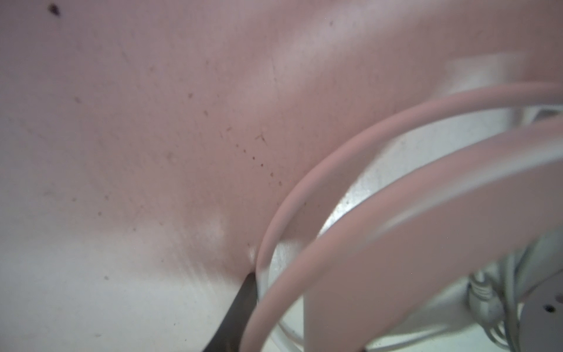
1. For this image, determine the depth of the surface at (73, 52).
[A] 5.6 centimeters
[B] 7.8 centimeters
A
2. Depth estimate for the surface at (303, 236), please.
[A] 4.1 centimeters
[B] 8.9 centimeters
B
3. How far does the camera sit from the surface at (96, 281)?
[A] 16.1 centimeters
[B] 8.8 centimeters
B
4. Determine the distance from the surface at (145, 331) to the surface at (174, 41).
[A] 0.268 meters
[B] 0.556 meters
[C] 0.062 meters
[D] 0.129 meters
D
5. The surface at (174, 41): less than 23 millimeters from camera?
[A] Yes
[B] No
B
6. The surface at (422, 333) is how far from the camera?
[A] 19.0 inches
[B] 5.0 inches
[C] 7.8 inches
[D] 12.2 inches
B
